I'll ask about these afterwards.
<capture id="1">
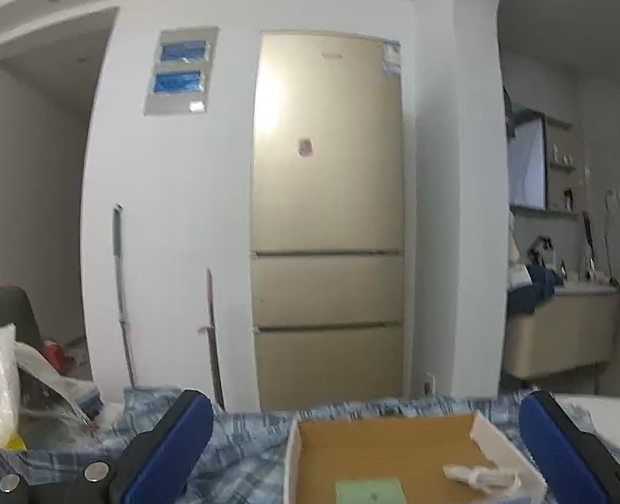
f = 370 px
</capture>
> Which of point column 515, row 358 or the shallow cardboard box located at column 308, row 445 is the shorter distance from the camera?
the shallow cardboard box located at column 308, row 445
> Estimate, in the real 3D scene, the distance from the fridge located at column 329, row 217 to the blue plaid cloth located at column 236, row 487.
0.98m
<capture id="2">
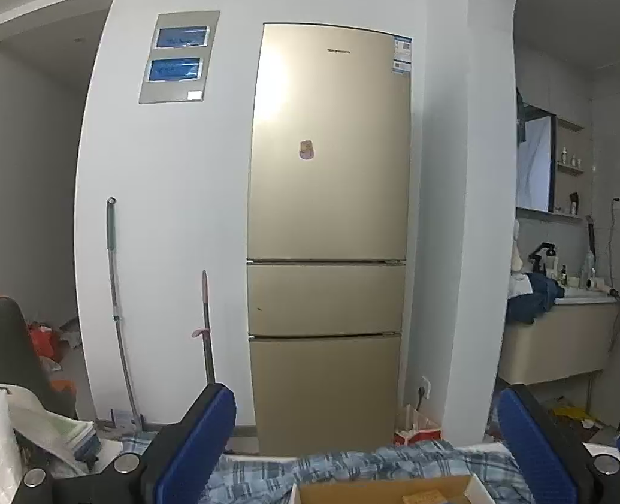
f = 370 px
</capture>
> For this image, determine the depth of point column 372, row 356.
1.22m
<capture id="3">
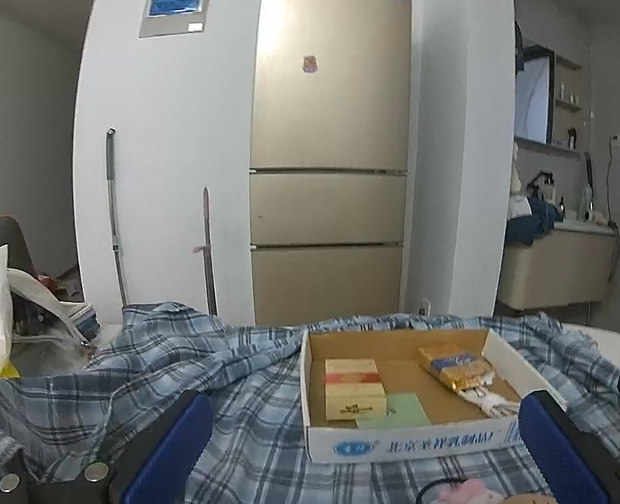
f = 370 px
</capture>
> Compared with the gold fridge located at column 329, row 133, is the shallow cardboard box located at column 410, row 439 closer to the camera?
yes
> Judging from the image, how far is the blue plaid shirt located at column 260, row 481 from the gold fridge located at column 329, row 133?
1.07m
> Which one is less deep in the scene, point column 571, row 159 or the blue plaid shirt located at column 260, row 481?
the blue plaid shirt located at column 260, row 481
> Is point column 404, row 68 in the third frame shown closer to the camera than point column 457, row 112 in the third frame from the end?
yes
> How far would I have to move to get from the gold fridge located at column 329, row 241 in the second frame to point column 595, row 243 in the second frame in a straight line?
1.78m
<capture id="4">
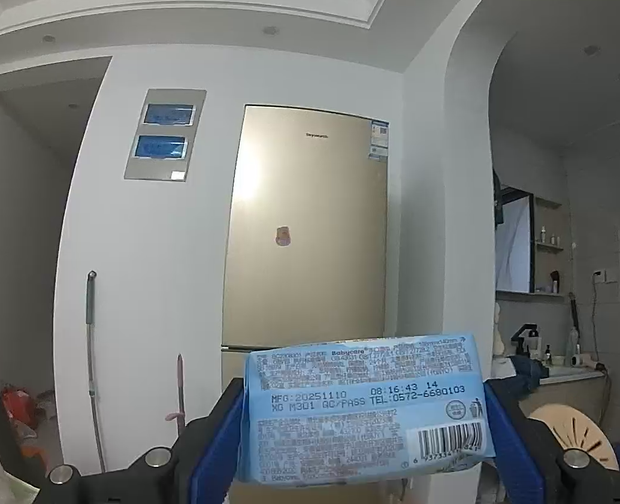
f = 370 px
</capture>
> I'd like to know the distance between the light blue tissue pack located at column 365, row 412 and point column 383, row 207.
1.18m
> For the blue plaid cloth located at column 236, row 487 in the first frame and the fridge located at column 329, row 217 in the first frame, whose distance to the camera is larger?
the fridge
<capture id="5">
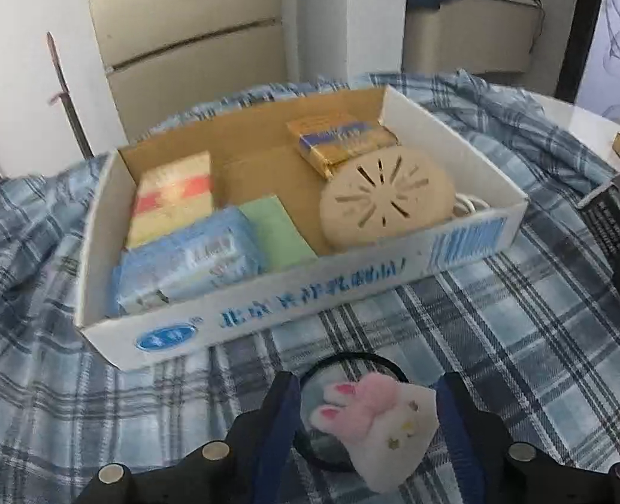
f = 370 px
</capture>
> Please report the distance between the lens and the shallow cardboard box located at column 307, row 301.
0.17m
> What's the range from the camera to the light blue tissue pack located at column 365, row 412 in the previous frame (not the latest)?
0.10m
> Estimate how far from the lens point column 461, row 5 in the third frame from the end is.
1.20m
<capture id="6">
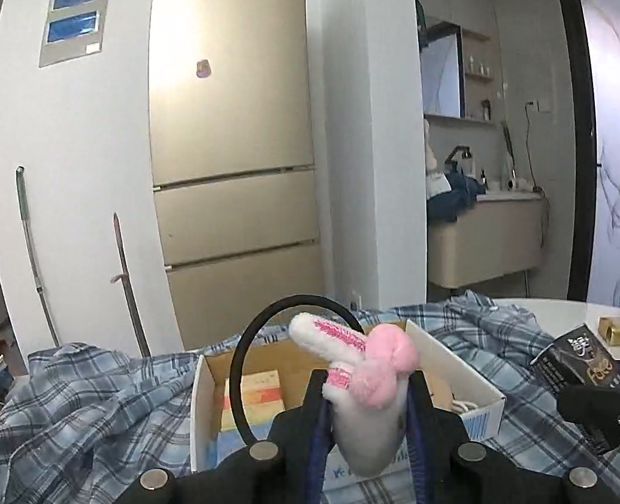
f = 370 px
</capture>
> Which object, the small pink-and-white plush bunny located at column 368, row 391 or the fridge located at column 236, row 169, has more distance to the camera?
the fridge
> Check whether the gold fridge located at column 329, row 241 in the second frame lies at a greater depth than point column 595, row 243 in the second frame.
no
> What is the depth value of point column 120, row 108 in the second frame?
1.54m
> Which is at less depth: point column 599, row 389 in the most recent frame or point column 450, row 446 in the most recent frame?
point column 450, row 446 in the most recent frame
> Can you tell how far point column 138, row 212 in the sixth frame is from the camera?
1.49m
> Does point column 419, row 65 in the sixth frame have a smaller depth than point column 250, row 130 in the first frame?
yes
